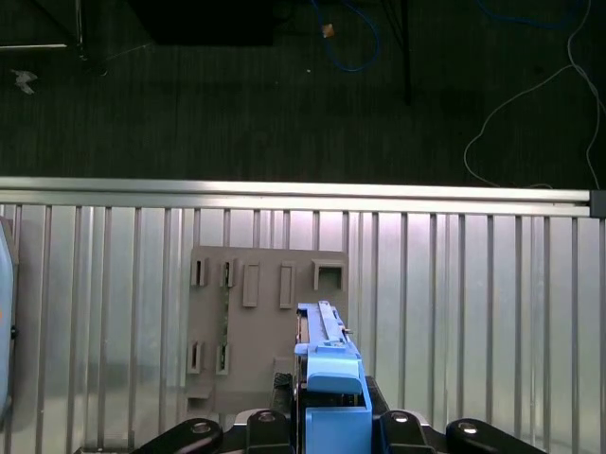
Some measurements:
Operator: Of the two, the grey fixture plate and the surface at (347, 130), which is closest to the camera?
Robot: The grey fixture plate
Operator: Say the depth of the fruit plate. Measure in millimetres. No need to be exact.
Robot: Not in view
